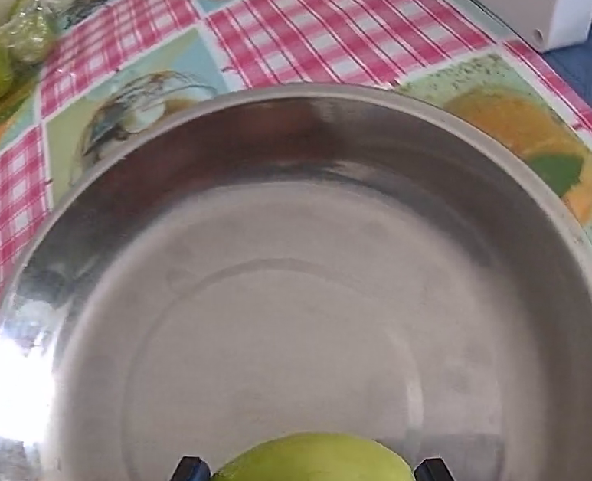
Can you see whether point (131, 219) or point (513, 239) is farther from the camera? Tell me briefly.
It would be point (131, 219).

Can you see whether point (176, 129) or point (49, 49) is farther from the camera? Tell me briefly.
It would be point (49, 49).

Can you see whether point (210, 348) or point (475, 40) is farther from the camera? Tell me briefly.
It would be point (475, 40).

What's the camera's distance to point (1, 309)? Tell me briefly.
Around 17.1 centimeters.

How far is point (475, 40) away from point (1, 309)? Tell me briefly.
Around 25.3 centimeters.

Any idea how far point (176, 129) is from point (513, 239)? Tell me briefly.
Roughly 13.3 centimeters in a straight line.

